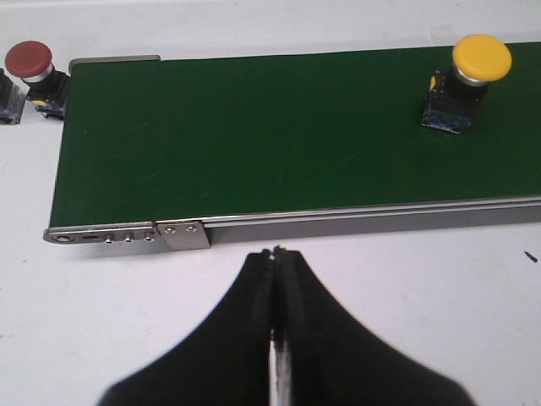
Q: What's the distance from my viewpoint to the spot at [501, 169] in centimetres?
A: 32.7
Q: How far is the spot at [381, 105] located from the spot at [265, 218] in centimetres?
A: 13.9
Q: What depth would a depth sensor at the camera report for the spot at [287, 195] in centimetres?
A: 31.5
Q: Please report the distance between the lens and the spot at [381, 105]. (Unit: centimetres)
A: 35.1
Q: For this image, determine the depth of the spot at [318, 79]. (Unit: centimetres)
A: 36.1
